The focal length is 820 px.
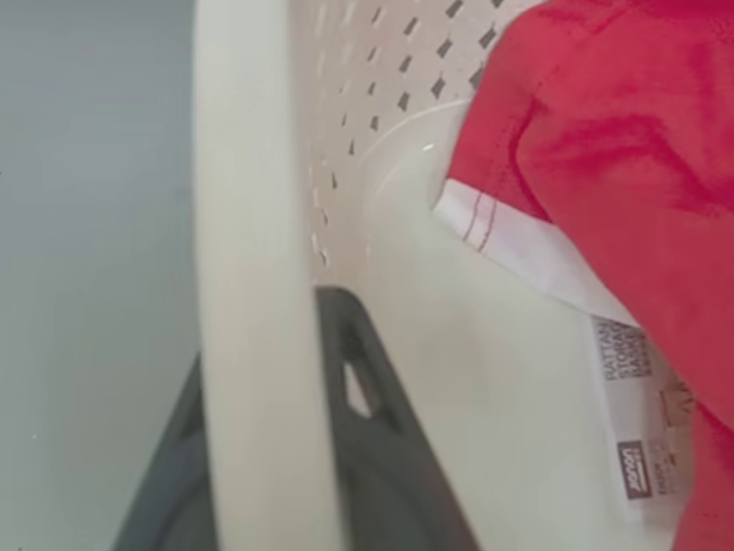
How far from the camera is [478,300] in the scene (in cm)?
24.9

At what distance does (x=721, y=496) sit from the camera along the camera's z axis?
0.709 feet

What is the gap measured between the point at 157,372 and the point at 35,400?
0.037m

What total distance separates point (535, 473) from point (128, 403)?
0.120 meters

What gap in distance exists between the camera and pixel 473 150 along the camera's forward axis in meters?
0.245

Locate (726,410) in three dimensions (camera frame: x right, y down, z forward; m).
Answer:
(0.088, 0.033, 0.208)

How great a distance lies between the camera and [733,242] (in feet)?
0.690

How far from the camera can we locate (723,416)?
210 mm

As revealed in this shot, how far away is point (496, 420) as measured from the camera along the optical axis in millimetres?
242

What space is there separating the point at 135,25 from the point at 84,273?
84mm

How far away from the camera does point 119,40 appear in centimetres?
26.1

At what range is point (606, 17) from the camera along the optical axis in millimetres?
224

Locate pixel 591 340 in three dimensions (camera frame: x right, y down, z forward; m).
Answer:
(0.066, 0.019, 0.249)

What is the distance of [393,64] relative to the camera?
221 mm

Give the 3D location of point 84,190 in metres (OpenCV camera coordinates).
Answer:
(-0.089, -0.027, 0.252)

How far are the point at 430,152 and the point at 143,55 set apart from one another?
0.098 m
